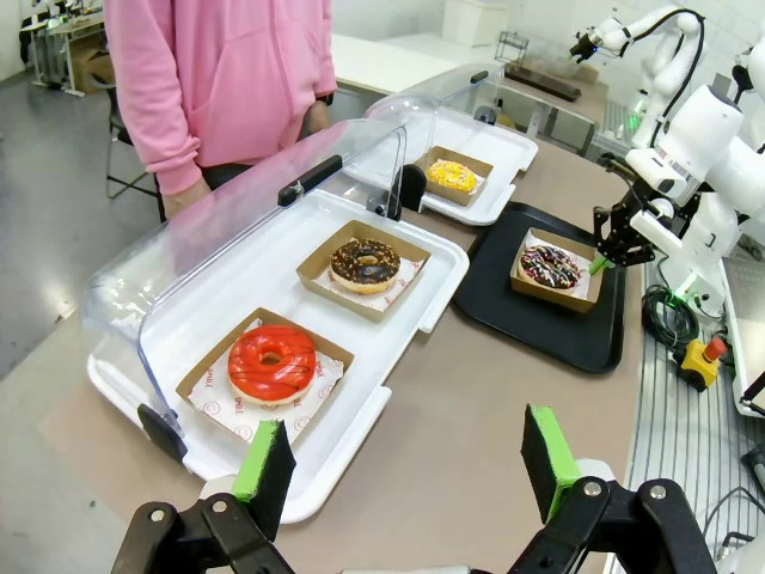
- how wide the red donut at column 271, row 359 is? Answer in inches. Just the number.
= 3.5
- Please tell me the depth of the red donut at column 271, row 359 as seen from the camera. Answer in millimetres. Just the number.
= 432
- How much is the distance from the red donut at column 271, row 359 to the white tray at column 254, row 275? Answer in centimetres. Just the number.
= 16.9
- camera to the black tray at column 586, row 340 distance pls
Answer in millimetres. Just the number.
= 561
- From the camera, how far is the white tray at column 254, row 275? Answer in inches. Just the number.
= 21.9
